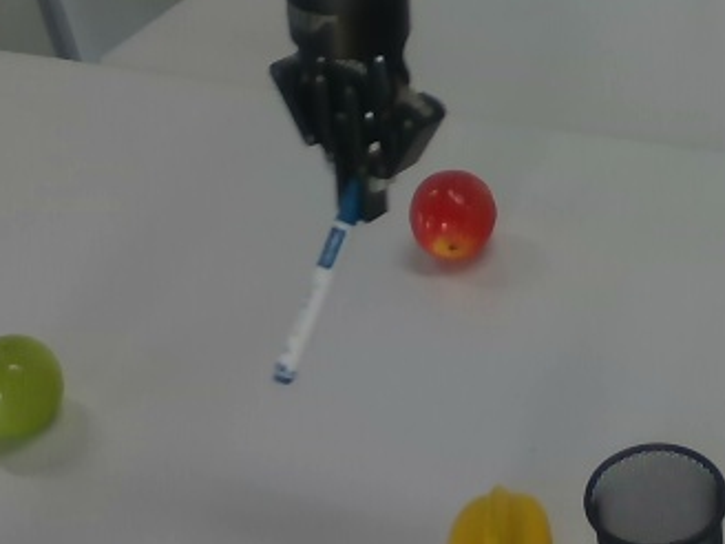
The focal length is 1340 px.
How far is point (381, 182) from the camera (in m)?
0.86
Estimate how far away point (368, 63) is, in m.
0.81
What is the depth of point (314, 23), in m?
0.78
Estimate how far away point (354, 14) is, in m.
0.78
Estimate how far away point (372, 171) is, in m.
0.85
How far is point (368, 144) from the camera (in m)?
0.84
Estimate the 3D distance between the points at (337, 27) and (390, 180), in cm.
12.5
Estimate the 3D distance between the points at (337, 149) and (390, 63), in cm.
8.6
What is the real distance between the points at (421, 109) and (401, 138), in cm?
2.3
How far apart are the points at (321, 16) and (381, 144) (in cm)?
11.3
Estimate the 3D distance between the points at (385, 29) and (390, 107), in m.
0.06
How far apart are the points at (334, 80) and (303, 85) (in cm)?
4.1
